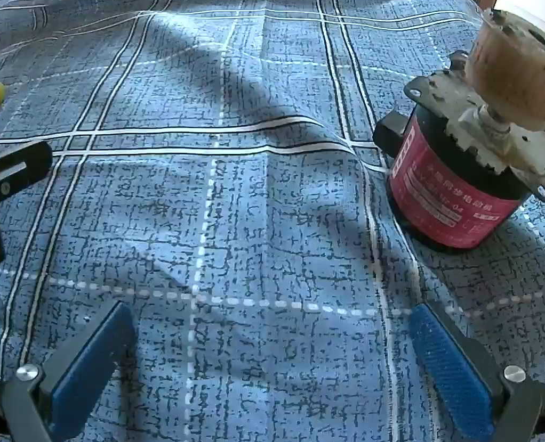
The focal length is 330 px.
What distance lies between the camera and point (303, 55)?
197 millimetres

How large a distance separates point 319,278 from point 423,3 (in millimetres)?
274

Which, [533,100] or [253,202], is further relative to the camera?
[253,202]

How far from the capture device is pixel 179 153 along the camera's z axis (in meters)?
0.152

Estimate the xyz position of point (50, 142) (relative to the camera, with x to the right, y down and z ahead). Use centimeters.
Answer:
(-13.1, -4.6, 15.8)

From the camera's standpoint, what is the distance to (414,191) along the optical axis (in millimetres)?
117

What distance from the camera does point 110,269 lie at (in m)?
0.121

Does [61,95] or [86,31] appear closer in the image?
[61,95]

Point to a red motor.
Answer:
(462, 186)

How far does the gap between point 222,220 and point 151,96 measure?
0.325 feet

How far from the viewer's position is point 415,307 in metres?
0.106

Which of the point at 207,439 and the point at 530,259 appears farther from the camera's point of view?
the point at 530,259

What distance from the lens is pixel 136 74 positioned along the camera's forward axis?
0.622 feet

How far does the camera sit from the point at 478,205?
0.099 m

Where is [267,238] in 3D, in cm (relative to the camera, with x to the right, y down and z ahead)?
(-0.2, 0.7, 12.8)

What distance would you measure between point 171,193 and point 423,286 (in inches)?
4.39

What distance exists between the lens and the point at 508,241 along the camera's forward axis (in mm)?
119

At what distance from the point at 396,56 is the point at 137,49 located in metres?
0.189
